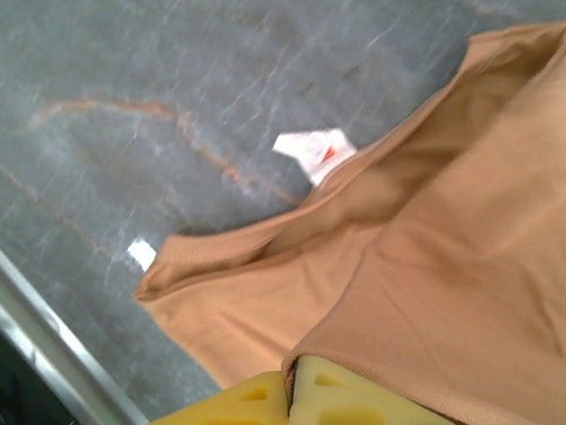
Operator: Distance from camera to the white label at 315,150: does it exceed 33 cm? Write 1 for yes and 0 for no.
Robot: 0
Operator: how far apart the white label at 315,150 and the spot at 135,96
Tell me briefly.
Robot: That's roughly 9.5 cm.
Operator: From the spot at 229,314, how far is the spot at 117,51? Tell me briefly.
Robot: Close to 14.5 cm.
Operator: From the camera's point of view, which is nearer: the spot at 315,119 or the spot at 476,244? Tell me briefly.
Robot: Pretty sure it's the spot at 476,244.
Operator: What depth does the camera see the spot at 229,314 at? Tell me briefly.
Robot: Approximately 22.7 cm.
